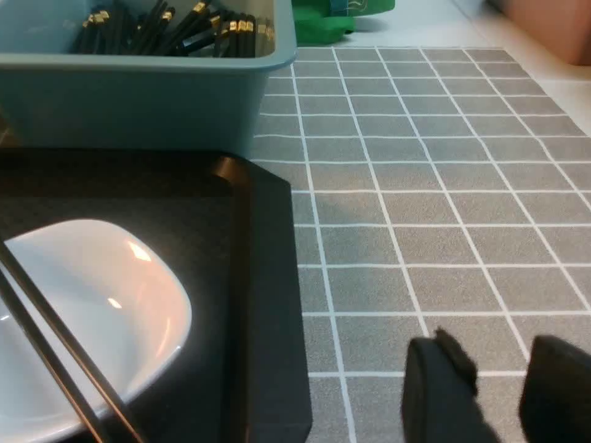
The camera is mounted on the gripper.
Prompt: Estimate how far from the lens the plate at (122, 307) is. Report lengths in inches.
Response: 12 in.

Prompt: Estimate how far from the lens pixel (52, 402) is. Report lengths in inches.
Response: 10 in.

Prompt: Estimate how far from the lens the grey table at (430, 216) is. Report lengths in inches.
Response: 15 in.

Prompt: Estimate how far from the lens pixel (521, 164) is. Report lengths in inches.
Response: 18 in.

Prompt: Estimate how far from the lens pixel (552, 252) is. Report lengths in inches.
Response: 15 in.

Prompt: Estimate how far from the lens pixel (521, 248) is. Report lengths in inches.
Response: 15 in.

